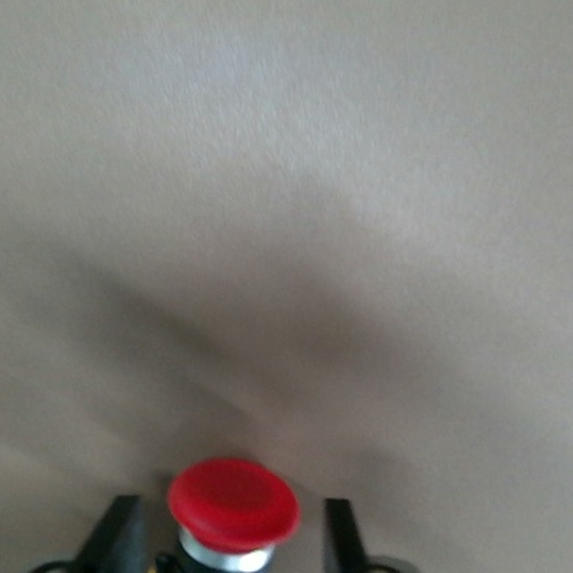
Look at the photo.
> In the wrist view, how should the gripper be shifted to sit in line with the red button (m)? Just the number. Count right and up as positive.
0.000, 0.006
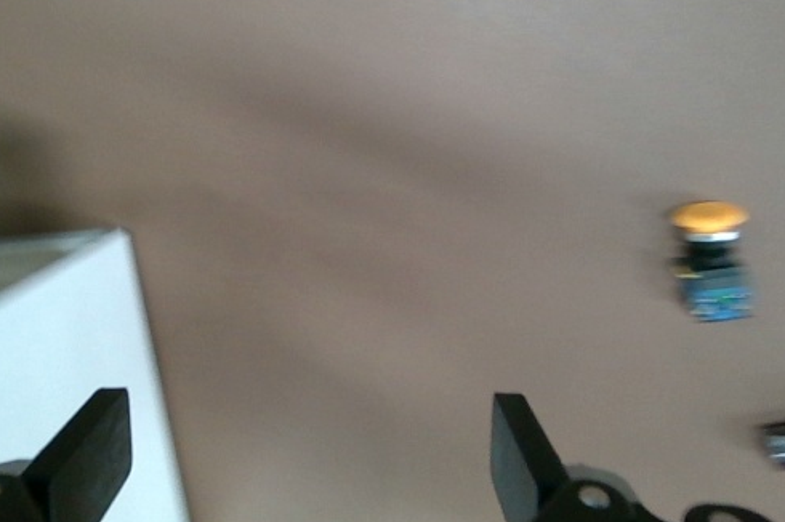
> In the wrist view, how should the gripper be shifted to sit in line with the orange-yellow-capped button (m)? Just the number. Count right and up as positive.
0.256, 0.007
